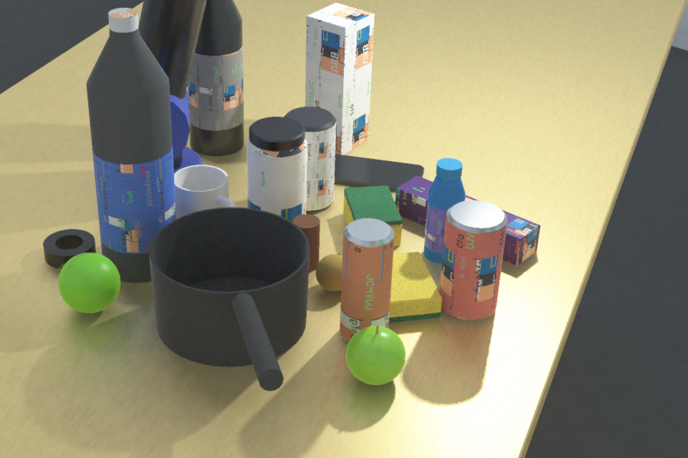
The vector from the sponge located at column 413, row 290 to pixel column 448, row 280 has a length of 0.04m.
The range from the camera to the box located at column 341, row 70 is 1.54m.
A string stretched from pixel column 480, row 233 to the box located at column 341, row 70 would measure 0.42m.
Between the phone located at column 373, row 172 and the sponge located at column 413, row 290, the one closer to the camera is the sponge.
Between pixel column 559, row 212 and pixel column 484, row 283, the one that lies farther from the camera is pixel column 559, row 212.
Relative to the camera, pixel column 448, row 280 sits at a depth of 1.26m.
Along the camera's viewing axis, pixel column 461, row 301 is 1.26m out.
